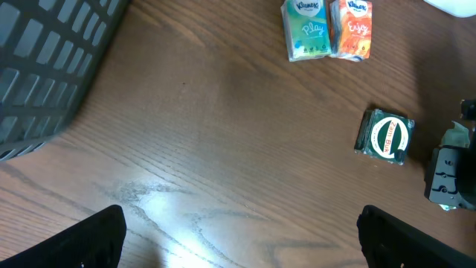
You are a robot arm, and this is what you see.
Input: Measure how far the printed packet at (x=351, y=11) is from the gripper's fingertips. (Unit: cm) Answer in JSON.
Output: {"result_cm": 31.4}
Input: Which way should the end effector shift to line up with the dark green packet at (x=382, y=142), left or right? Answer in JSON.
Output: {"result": "right"}
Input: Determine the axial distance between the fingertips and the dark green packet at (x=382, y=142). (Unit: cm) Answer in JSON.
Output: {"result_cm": 21.6}
